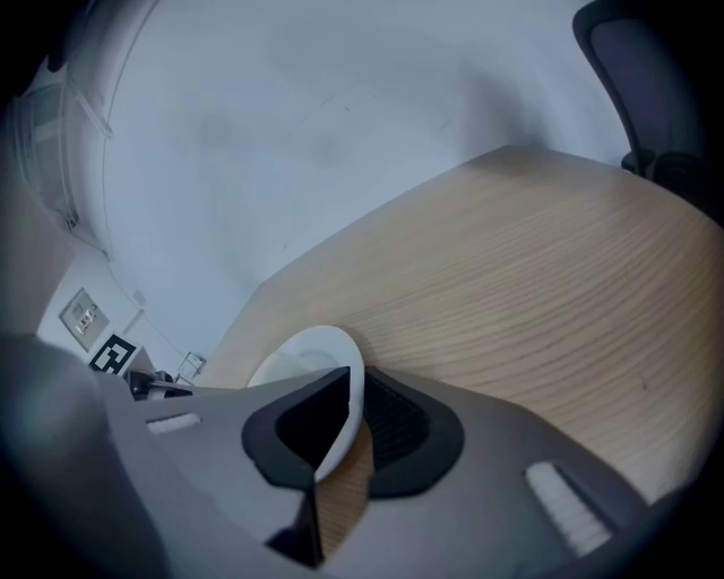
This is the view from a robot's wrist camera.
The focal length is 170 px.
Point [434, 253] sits 190 millimetres from the camera.
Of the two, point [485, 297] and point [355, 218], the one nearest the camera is point [485, 297].
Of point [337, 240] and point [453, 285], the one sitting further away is point [337, 240].
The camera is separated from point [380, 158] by 342 millimetres.
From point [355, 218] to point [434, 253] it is 311 millimetres.
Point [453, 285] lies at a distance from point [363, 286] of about 114 millimetres.
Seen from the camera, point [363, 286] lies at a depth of 227 millimetres.
